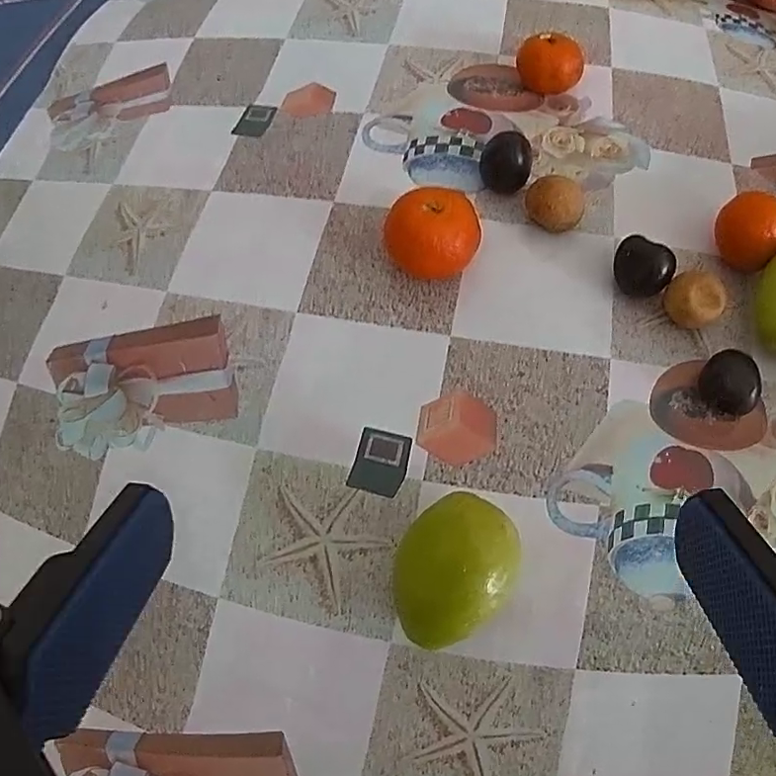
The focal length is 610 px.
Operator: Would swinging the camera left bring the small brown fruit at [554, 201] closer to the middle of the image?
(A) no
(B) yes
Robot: A
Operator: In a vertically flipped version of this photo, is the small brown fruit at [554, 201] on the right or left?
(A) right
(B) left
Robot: A
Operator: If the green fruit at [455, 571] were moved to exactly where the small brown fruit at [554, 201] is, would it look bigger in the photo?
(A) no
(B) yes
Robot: A
